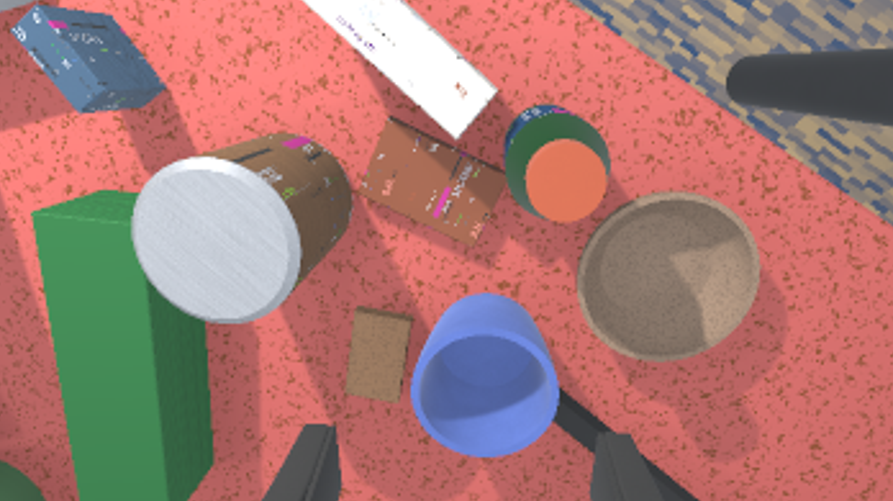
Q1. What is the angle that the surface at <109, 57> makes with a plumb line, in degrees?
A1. 0

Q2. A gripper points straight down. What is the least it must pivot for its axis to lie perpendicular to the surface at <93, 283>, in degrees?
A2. 0

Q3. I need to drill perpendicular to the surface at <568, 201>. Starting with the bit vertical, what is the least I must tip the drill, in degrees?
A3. 0

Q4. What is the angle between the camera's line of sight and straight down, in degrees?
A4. 17

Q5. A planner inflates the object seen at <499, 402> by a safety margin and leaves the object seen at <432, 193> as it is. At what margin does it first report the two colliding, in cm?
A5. 3.0

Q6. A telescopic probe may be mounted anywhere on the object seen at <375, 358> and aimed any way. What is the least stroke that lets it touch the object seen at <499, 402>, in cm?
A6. 1.4

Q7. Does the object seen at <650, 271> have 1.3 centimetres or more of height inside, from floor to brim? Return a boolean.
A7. True

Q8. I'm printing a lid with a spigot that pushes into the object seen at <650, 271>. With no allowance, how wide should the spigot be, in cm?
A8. 9.0

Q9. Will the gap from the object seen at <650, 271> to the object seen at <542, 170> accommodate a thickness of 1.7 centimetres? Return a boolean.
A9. True

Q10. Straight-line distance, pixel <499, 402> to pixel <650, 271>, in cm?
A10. 12.0

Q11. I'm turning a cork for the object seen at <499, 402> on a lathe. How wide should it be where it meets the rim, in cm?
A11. 7.0

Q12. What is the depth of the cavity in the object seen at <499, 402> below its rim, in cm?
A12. 6.2

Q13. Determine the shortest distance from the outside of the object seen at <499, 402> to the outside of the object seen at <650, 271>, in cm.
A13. 2.6

